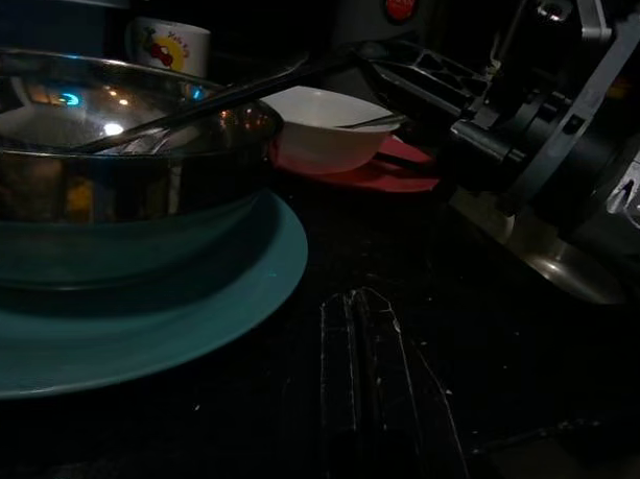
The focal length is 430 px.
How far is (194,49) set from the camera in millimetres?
466

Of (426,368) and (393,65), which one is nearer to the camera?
(426,368)

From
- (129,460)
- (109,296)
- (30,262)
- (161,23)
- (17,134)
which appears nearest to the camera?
(129,460)

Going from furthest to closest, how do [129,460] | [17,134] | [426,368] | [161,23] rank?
[161,23] > [17,134] > [129,460] > [426,368]

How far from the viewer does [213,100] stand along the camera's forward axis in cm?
19.2

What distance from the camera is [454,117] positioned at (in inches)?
7.23

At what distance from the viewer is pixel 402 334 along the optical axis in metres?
0.085

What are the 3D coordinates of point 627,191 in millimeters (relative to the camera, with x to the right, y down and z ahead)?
(120, -19, 165)

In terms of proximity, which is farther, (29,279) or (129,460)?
(29,279)

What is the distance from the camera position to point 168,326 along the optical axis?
0.512 ft

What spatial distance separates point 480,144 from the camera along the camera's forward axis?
0.177 meters

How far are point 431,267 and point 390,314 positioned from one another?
15.6 centimetres

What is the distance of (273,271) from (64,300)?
0.082 m

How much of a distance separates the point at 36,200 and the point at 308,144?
20.6 centimetres

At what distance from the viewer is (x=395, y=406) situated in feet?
0.229

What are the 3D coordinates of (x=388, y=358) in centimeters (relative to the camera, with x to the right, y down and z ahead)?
(1.3, 2.2, 7.8)

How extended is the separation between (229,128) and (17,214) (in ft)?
0.380

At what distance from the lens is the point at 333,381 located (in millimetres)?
75

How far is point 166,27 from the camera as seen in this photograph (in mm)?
447

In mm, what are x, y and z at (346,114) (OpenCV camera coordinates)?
(24, -119, 405)

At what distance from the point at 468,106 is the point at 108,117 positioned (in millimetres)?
183

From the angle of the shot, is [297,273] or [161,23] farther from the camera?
[161,23]

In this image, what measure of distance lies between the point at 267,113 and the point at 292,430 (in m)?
0.174
